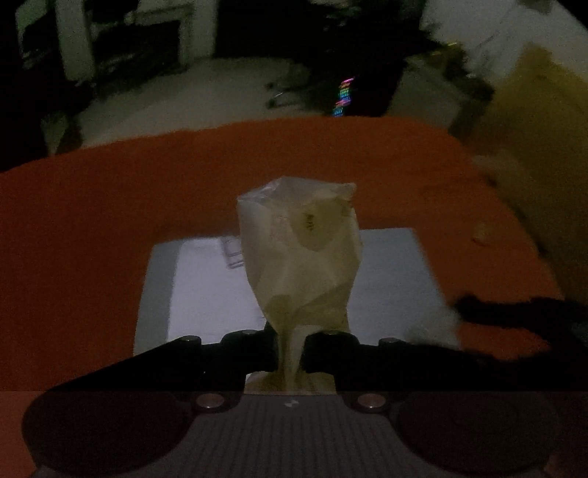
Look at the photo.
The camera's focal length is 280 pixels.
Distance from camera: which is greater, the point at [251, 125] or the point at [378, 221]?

The point at [251, 125]

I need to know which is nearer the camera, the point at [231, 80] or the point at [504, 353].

The point at [504, 353]

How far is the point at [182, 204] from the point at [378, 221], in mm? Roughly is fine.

328 millimetres

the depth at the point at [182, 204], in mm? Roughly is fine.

424 millimetres

